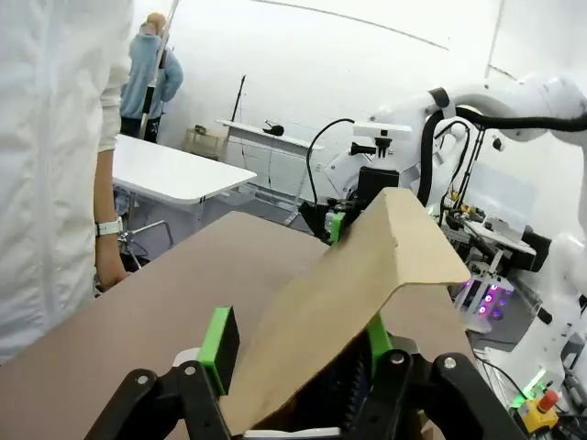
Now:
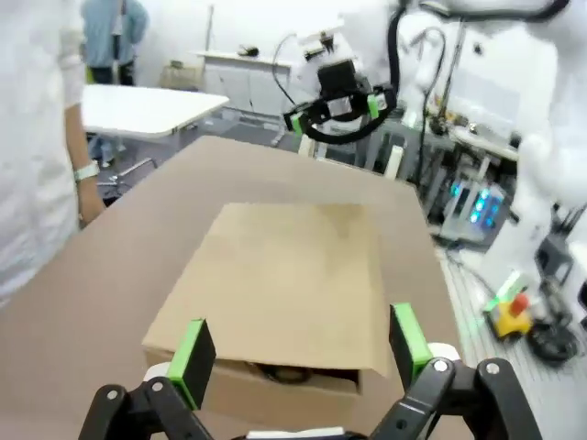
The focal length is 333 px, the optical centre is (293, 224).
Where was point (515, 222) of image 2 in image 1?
[547, 319]
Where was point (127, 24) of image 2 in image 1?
[161, 79]
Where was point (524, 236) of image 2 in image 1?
[553, 334]
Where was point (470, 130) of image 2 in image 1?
[485, 224]
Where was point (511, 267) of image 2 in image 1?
[539, 364]
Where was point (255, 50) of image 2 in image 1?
[280, 129]
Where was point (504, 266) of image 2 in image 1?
[532, 363]
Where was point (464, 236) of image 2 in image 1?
[472, 327]
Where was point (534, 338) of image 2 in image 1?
[560, 430]
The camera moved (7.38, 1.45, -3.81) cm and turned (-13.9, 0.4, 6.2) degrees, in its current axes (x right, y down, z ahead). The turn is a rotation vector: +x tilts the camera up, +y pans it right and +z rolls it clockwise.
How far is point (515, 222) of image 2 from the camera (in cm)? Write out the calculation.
Same point in image 1: (547, 319)
Lens distortion: too large to triangulate
Depth by eye ≈ 64.6 cm
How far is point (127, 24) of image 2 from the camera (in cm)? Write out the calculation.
Same point in image 1: (161, 79)
Lens distortion: too large to triangulate
Depth by eye ≈ 179.6 cm
